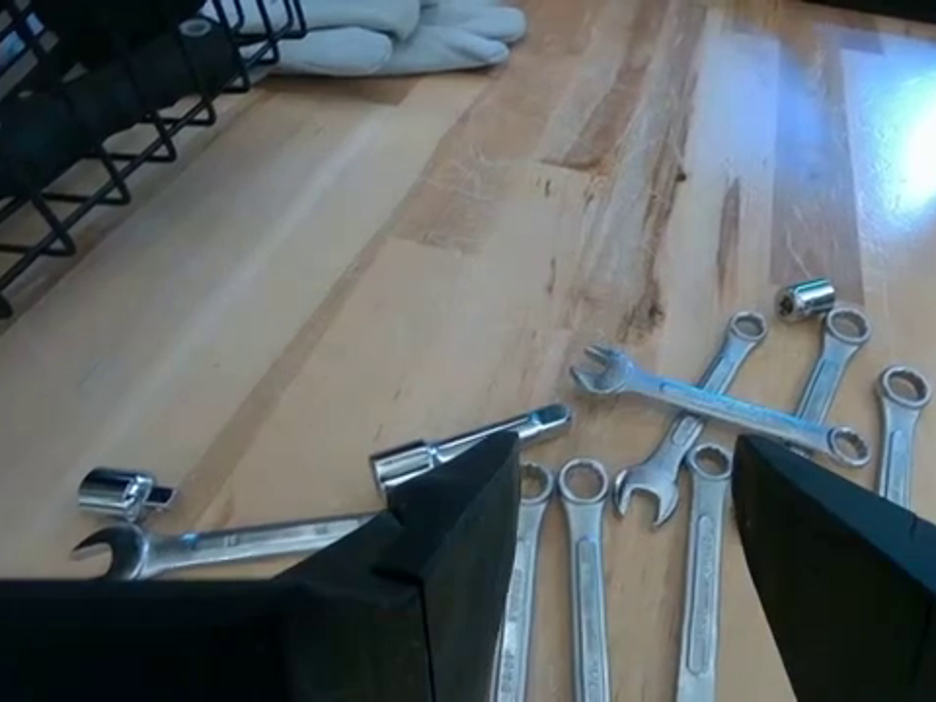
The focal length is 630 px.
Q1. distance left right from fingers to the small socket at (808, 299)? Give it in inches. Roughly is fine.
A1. right by 4 inches

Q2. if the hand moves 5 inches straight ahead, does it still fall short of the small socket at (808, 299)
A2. yep

